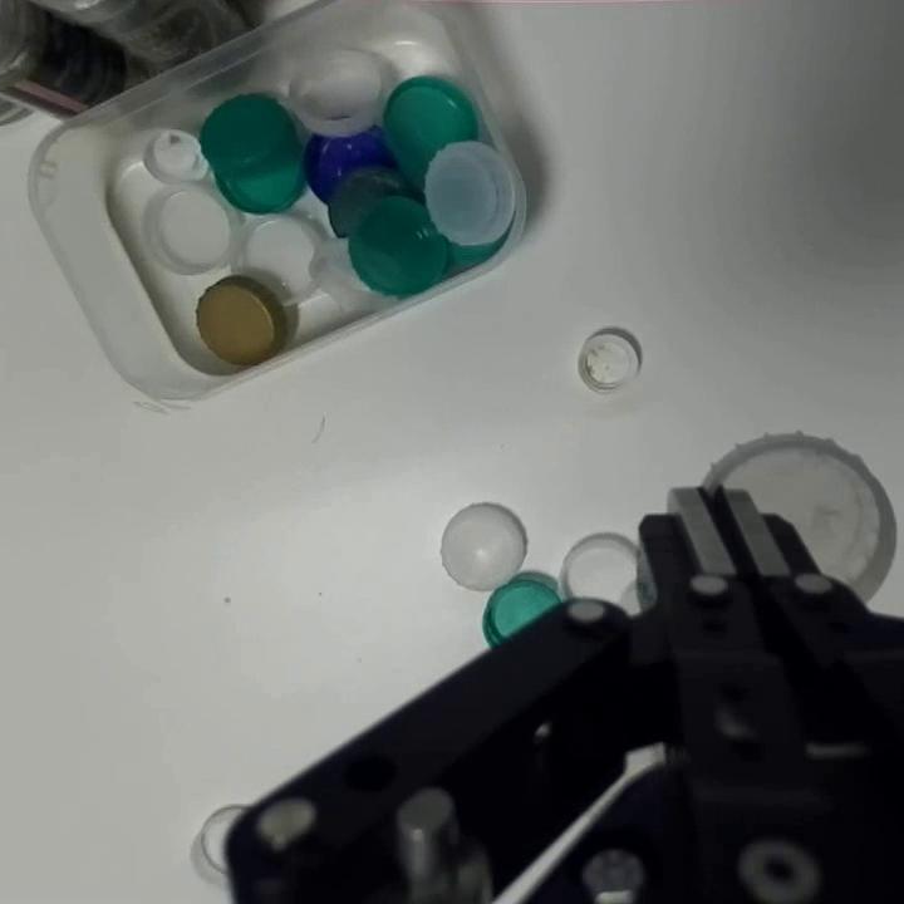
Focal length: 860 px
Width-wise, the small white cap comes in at 2.9 cm.
